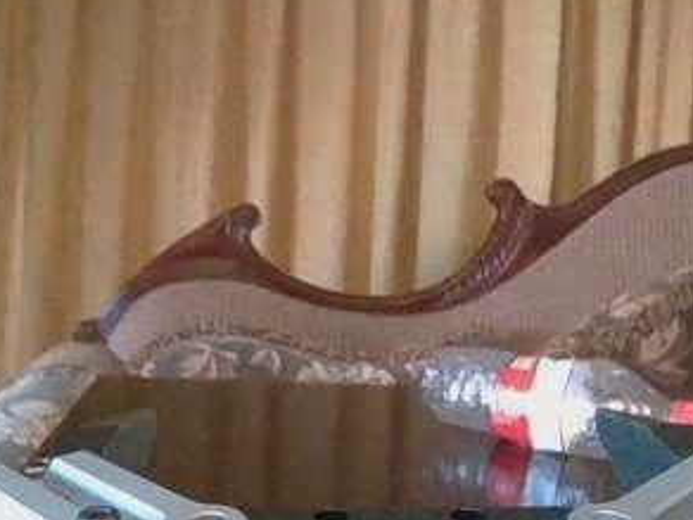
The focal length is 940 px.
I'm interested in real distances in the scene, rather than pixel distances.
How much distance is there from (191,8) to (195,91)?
0.719 feet

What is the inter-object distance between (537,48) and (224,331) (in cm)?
125.0

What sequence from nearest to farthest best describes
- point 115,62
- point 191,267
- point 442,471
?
point 442,471
point 191,267
point 115,62

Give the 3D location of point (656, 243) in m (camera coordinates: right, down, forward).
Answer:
(0.658, -0.037, 1.996)

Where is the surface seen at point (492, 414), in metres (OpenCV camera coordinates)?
(0.105, 0.111, 0.686)

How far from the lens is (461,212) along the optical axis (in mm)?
2552

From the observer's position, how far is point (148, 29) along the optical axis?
242.8 cm

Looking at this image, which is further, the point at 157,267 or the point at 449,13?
the point at 449,13

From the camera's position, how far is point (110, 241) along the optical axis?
2486mm

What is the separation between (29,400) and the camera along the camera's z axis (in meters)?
1.507

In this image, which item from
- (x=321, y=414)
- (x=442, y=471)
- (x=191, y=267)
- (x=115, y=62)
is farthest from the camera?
(x=115, y=62)

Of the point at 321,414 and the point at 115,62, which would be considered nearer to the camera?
the point at 321,414

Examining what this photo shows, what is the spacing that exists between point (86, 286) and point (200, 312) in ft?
2.364

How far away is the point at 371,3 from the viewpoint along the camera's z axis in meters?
2.471

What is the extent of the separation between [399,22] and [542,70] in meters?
0.403

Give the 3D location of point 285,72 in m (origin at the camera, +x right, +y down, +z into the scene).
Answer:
(-0.162, -0.502, 2.471)

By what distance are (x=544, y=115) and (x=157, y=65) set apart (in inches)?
40.88

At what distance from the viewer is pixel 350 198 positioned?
2522 millimetres

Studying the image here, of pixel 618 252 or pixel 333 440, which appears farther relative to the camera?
pixel 618 252

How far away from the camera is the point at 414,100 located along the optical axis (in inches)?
99.13

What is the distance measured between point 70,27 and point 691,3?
5.588 ft

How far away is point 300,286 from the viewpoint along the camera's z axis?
6.559 ft

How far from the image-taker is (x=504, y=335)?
1970 mm
